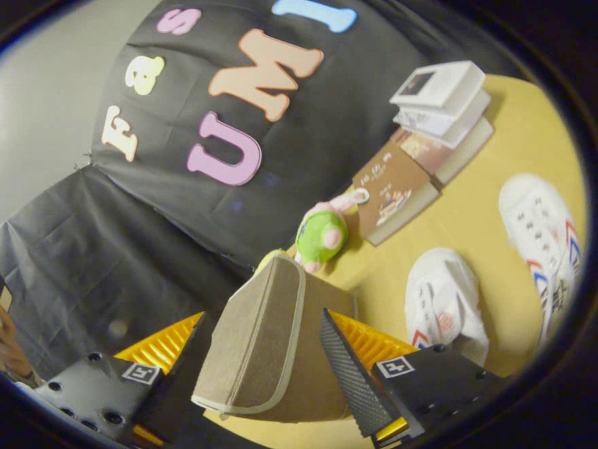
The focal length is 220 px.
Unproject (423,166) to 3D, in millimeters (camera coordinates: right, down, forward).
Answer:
(238, -123, 360)

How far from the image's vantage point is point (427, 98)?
30.4 cm

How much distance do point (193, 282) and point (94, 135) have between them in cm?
116.5

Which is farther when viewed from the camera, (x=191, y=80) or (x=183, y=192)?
(x=183, y=192)

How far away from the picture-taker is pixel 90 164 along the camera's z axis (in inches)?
34.66

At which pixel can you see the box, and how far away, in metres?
(332,295), 0.323 metres

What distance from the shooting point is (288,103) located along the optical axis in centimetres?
67.1

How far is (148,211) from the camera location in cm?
94.4

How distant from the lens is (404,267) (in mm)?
323

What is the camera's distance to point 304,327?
0.798ft

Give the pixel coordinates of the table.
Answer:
[512,138]

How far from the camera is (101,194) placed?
0.84 metres

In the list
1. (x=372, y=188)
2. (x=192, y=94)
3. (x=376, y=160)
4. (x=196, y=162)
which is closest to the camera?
(x=372, y=188)

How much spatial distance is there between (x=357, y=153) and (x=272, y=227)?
1.686 feet

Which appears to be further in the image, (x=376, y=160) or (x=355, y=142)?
(x=355, y=142)

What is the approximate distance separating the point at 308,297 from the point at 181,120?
0.91 m

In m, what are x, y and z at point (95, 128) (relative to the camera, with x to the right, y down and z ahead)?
(-1.136, -0.663, 0.756)

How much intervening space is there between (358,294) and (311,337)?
0.17 metres

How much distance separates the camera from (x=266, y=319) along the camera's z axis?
0.22 meters
